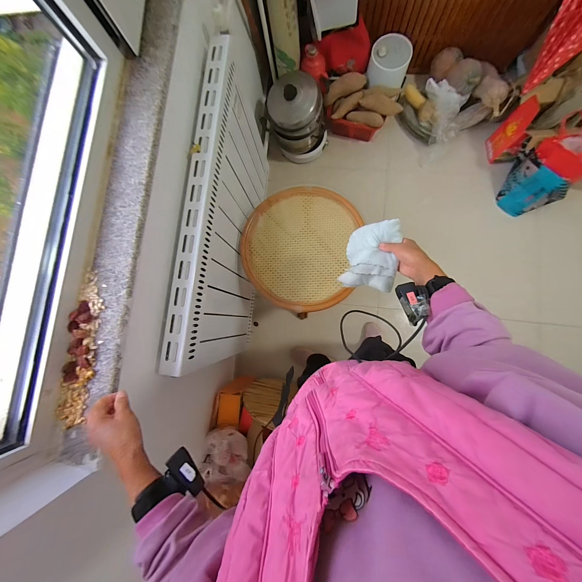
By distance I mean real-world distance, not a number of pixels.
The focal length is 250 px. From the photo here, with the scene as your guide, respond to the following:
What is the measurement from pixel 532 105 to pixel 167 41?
144.7 cm

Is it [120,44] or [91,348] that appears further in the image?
[120,44]

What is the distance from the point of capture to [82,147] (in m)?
0.53

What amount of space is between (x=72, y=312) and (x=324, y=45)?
1.51m

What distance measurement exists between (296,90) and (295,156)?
1.152ft

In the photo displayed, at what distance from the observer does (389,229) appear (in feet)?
1.80

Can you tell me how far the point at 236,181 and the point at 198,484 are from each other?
83.7 cm

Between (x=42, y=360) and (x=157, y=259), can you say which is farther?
(x=157, y=259)

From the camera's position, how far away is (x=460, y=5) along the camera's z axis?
1.17 meters

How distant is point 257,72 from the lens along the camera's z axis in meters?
1.28

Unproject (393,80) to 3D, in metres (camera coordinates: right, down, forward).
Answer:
(0.527, -1.075, 1.284)

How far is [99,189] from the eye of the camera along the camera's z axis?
21.54 inches

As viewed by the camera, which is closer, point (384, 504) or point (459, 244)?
point (384, 504)

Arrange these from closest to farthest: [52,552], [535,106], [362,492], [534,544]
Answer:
[534,544], [362,492], [52,552], [535,106]

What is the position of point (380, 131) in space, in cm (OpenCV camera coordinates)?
(49.0, -87.2, 137.5)

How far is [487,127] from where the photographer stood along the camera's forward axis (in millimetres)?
1375

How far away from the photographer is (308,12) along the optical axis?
1040mm

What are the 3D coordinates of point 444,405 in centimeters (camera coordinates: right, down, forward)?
(10.7, 8.0, 17.6)

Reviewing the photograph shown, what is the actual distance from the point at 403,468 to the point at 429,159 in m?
1.58

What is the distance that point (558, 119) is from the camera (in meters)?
1.16

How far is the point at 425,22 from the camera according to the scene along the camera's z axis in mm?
1235

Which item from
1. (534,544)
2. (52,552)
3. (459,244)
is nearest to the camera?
(534,544)

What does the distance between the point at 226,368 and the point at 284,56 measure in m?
1.48
